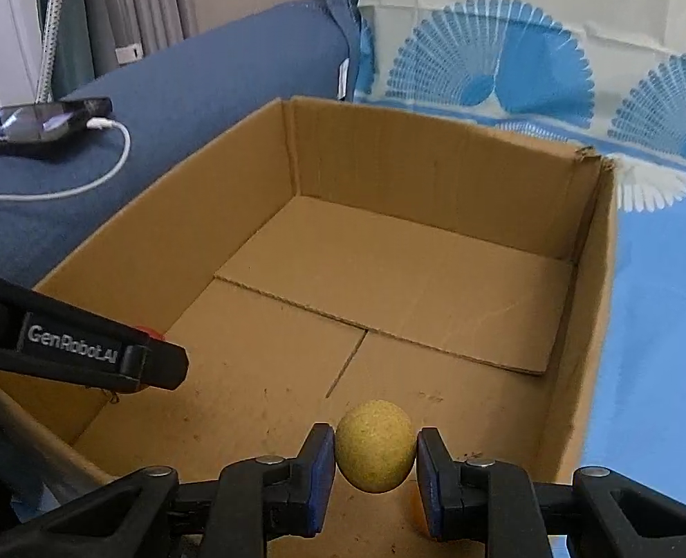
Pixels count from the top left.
Input: Find the distance between the cardboard box near (438, 165) and the camera. Give it in centimeters.
Output: 40.2cm
Input: Distance of the yellow-green fruit near (375, 446) from the lens (centimeters)?
Output: 13.0cm
Input: Estimate how far the cardboard box near (438, 165) lies from the yellow-green fruit near (375, 446) in the physical scene. Give it in centimeters.
Output: 31.0cm
Input: How far are the spot at pixel (511, 349) and the spot at pixel (49, 349) from each other (centimeters)?
Output: 28.6cm
Input: What's the z-distance of the spot at pixel (405, 425) from the camera (centimeters)?
Output: 13.7cm
